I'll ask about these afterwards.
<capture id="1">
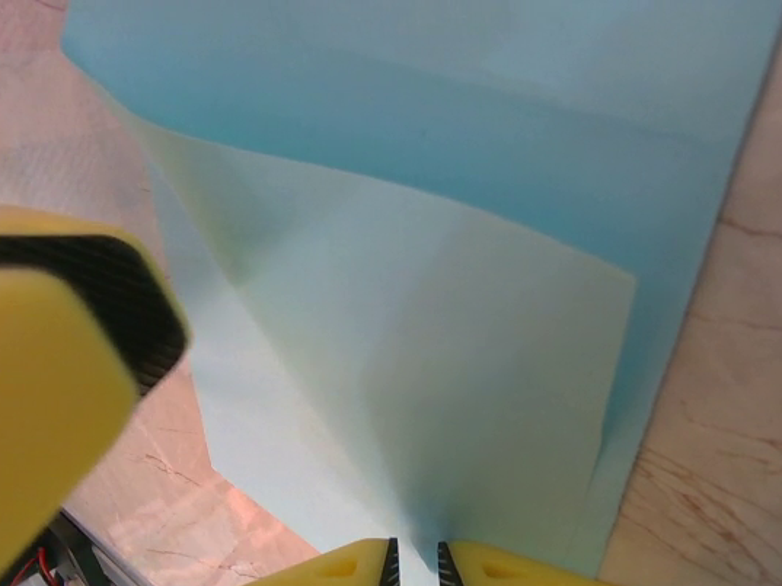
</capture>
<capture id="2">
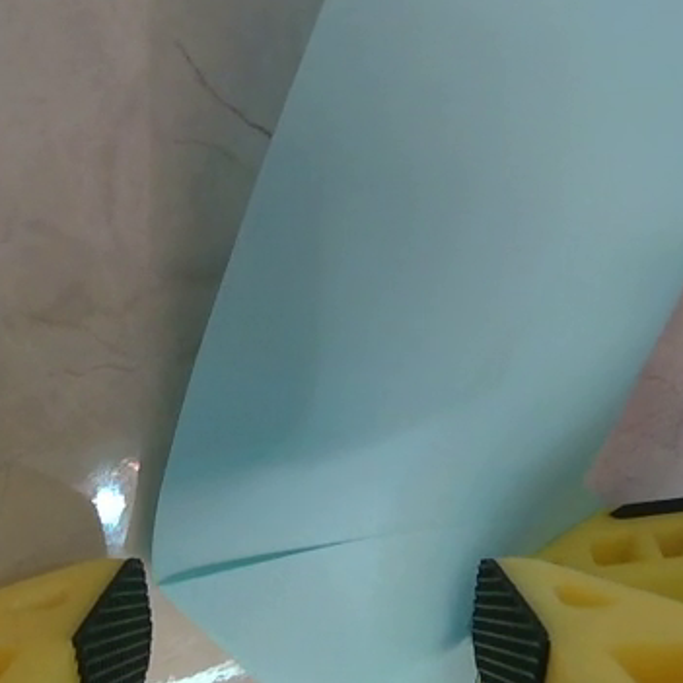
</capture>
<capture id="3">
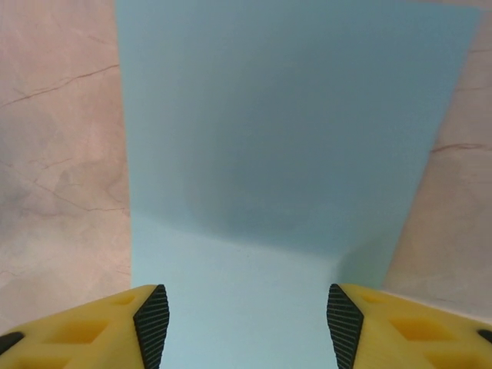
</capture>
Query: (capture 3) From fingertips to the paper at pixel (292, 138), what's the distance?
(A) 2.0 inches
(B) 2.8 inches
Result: A
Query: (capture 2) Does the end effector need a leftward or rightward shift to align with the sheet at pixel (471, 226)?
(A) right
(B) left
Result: A
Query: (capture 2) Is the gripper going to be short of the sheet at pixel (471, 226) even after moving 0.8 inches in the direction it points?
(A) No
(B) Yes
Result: B
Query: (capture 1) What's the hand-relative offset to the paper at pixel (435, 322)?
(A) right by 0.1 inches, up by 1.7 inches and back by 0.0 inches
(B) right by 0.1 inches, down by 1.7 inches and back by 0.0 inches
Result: A
